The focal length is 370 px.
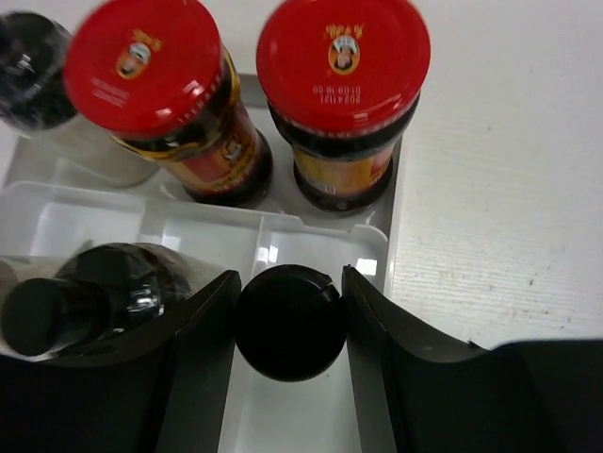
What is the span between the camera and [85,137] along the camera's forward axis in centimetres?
21.4

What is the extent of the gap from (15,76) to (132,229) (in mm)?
120

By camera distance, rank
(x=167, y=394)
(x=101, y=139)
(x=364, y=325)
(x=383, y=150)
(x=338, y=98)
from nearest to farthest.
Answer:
(x=167, y=394)
(x=364, y=325)
(x=338, y=98)
(x=383, y=150)
(x=101, y=139)

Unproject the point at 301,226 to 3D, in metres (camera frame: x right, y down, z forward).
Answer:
(-0.001, -0.002, 0.247)

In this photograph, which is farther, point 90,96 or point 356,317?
point 90,96

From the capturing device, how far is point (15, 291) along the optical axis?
4.70 inches

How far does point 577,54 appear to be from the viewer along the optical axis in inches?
10.80

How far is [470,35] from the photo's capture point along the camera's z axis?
0.936 ft

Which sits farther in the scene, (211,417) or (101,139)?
(101,139)

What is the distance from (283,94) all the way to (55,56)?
0.128 meters

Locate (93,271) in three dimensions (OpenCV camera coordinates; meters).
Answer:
(-0.083, 0.016, 0.146)

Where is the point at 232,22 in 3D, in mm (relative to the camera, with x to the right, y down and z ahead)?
(-59, -174, 308)

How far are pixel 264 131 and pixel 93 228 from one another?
146 millimetres

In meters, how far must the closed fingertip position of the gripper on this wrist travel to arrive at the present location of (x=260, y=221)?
0.092

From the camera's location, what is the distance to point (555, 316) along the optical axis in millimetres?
237

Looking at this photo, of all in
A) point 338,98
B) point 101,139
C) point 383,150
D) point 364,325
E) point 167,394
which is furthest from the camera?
point 101,139

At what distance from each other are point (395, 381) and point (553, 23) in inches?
13.21

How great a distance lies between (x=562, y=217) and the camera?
250mm

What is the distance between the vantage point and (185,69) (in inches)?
5.62

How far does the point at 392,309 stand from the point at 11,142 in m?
0.346

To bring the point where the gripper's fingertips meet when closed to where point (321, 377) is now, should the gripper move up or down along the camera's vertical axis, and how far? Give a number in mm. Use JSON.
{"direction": "down", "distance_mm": 76}

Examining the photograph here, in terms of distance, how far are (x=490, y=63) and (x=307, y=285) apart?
0.828ft

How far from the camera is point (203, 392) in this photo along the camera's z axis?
0.095m

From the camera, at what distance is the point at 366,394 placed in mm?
94

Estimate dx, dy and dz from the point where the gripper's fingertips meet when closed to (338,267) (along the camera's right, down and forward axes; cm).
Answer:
(2.9, 0.6, 10.3)

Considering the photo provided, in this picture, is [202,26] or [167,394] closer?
[167,394]

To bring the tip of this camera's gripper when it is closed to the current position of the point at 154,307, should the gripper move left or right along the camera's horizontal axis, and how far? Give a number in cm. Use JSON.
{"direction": "left", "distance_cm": 5.5}
